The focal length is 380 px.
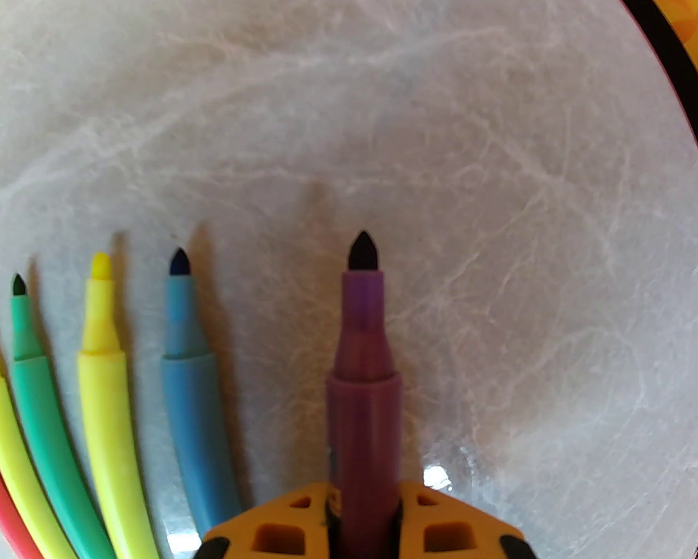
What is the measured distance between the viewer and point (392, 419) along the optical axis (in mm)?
67

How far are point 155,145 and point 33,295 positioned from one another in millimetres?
64

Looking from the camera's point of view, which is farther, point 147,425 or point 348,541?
point 147,425

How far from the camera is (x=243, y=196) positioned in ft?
0.31

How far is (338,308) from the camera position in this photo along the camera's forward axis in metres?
0.10

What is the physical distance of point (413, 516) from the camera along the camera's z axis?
67mm

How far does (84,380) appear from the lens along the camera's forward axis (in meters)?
0.08

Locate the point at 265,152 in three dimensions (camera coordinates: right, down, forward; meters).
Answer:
(-0.022, -0.034, 0.096)

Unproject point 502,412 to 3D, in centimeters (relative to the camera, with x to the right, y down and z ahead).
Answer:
(4.5, 3.8, 10.0)

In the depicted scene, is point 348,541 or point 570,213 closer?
point 348,541

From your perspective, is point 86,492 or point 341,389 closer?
point 341,389

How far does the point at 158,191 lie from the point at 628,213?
0.499 ft

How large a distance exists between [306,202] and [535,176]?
68 mm

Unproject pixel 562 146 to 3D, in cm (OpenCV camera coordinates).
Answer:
(6.9, -4.4, 10.3)

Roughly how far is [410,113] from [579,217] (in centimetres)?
6.2

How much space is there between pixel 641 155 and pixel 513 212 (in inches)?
2.89

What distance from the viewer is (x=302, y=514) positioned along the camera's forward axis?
2.65 inches

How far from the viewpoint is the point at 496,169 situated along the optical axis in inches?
3.97

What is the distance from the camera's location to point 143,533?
8.1 cm

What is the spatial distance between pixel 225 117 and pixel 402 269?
0.214 ft

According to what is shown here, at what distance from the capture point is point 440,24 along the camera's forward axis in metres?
0.10
